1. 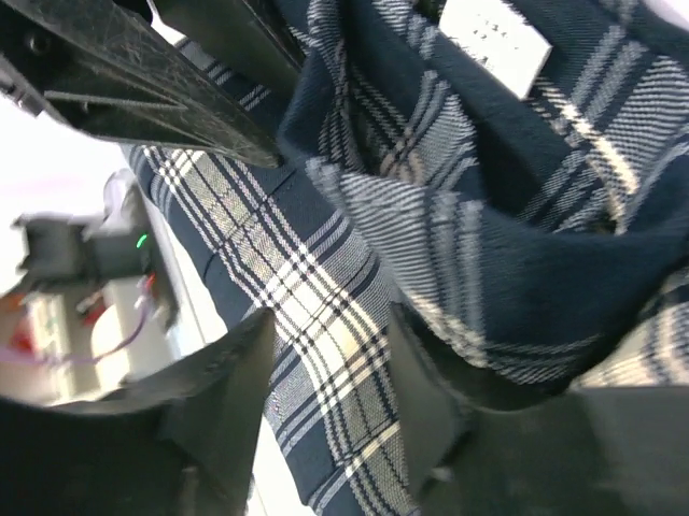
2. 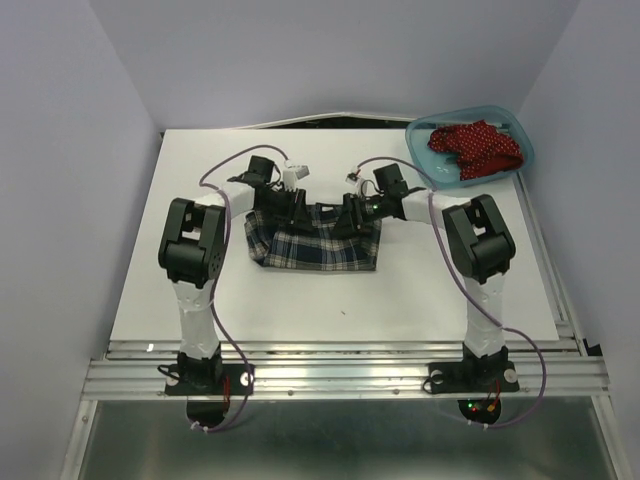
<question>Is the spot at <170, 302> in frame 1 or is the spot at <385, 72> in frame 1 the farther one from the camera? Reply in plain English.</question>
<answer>That would be the spot at <170, 302> in frame 1.</answer>
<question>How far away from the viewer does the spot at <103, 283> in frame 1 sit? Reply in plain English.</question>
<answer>It's about 49.6 cm away.</answer>
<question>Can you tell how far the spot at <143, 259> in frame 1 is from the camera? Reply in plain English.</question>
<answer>About 50.9 cm.</answer>
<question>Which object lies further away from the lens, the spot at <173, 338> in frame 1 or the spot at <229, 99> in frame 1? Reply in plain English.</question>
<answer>The spot at <173, 338> in frame 1, I'd say.</answer>
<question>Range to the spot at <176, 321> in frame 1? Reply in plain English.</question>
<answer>The spot at <176, 321> in frame 1 sits about 45.3 cm away.</answer>
